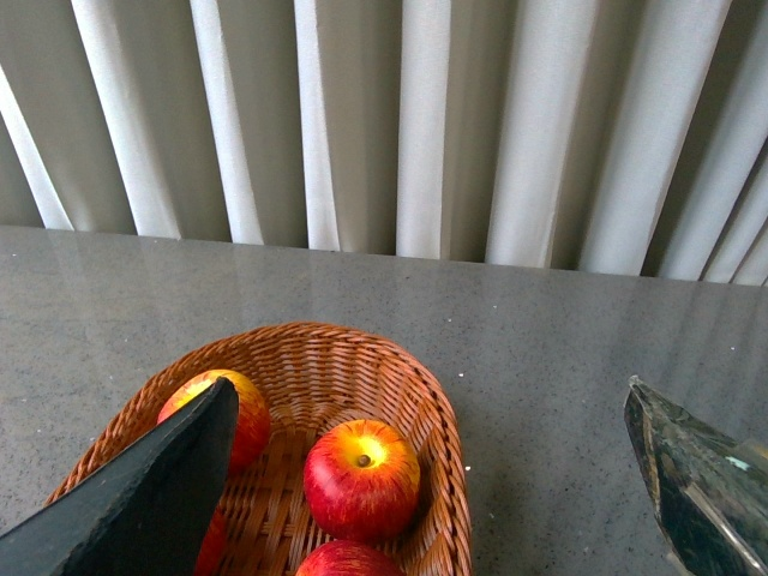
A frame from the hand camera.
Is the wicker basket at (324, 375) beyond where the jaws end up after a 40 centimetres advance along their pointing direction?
nope
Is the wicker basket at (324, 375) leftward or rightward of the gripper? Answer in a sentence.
With the gripper as reference, the wicker basket at (324, 375) sits to the left.
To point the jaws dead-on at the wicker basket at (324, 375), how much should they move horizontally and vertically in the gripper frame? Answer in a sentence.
Move the gripper 6.0 centimetres to the left and 20.1 centimetres down.
